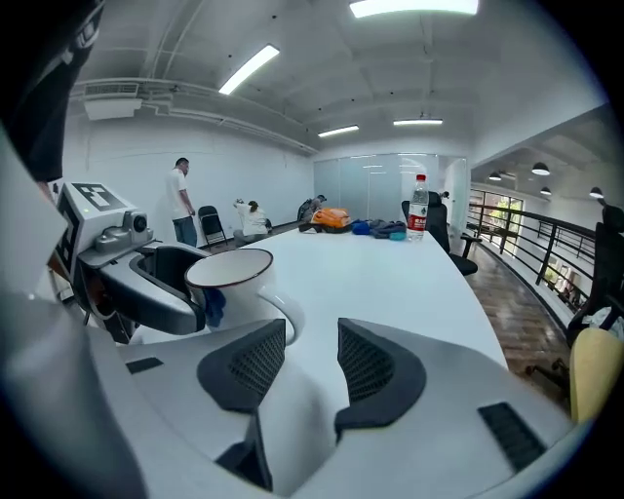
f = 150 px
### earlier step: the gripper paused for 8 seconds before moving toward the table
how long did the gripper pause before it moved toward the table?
it paused for 8 seconds.

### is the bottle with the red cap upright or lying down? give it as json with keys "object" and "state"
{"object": "bottle", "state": "upright"}

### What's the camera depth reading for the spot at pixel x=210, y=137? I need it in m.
2.55 m

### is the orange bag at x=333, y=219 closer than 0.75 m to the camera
yes

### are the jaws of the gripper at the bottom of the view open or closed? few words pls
open, with a gap

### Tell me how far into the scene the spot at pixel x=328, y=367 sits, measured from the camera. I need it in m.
0.12 m

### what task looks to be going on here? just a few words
handling a mug with grippers

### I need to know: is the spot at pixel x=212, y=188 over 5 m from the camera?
no

